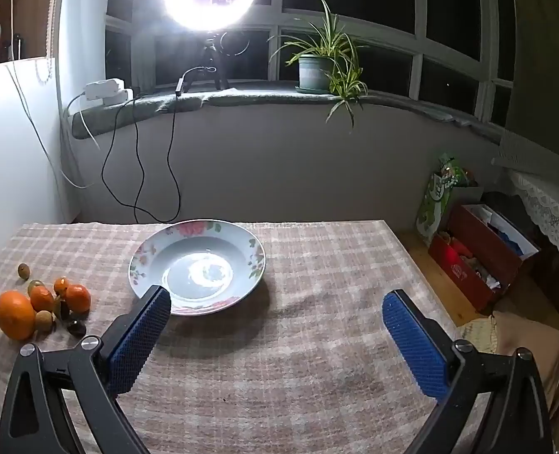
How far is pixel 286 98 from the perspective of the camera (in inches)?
23.33

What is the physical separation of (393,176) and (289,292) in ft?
2.007

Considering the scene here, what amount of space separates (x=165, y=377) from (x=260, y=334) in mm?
114

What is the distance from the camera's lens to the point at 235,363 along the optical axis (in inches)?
9.05

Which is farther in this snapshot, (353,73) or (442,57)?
(442,57)

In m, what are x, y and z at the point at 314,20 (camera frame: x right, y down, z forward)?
(0.191, -1.085, 1.024)

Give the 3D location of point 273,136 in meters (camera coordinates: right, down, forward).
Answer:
(-0.016, -0.235, 0.644)

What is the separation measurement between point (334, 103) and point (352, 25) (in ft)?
3.073

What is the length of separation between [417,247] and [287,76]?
1.056 meters

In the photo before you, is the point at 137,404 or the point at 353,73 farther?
the point at 353,73

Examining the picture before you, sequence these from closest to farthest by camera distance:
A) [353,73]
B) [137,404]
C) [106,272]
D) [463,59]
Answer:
[137,404] → [106,272] → [353,73] → [463,59]

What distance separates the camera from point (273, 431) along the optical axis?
171 millimetres

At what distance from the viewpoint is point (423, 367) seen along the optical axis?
0.230 feet

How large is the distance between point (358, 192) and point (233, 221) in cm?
39.6

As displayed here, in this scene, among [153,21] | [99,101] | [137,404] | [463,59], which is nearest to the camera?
[137,404]

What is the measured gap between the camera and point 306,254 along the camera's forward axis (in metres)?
0.384

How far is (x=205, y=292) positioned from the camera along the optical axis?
0.302m

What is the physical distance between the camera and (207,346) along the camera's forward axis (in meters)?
0.244

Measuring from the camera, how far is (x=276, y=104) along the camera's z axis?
1.962ft

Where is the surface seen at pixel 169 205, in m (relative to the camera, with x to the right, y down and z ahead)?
(-0.324, -0.062, 0.711)

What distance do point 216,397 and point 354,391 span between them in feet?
0.425

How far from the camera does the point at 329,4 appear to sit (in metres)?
0.998

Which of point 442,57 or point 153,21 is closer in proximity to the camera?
point 153,21
